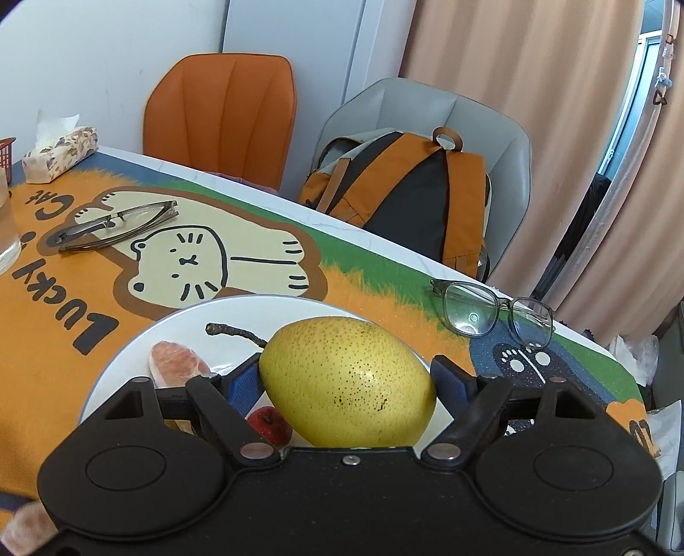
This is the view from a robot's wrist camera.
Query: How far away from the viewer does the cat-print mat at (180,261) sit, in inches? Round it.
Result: Approximately 10 in.
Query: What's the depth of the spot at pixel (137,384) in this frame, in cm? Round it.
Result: Approximately 8 cm.
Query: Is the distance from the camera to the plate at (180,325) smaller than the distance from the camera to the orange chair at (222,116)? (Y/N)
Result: Y.
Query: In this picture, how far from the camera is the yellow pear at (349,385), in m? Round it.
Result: Approximately 0.10 m.
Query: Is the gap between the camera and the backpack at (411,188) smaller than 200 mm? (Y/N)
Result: N.
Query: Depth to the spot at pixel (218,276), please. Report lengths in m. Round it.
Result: Approximately 0.26 m.
